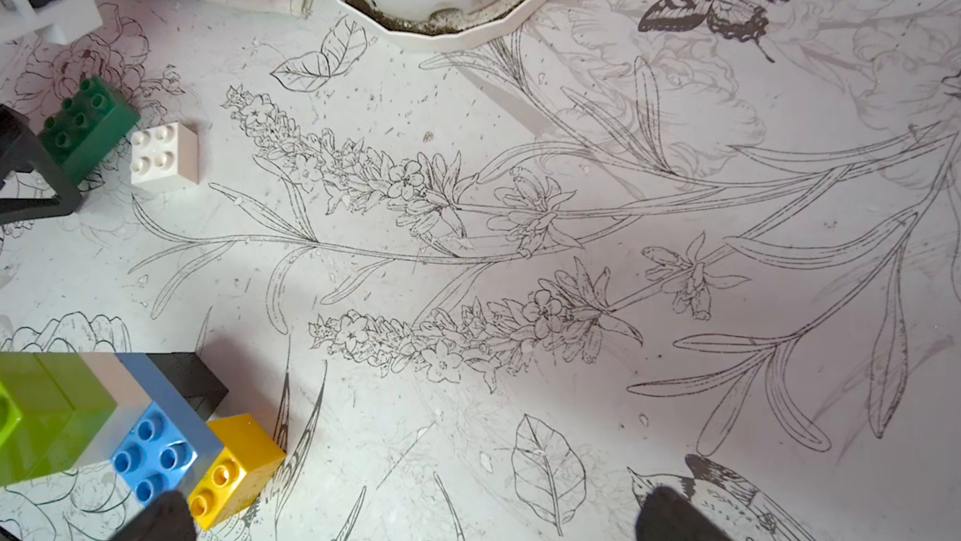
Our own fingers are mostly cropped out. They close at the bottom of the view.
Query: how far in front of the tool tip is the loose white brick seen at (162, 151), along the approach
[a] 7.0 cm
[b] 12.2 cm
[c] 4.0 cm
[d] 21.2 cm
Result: d
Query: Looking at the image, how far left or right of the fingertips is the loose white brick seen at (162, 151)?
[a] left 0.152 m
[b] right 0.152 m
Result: a
